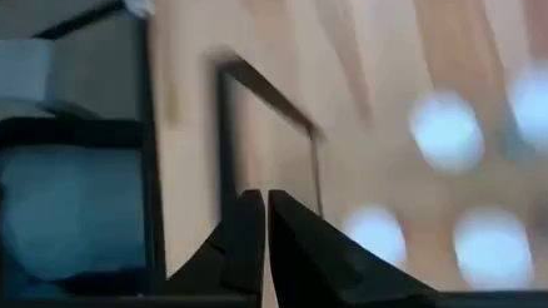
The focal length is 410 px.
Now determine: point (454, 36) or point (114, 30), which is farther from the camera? point (114, 30)
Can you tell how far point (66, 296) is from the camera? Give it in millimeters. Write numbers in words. six hundred sixty-one millimetres
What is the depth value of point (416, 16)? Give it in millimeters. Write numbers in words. three hundred two millimetres
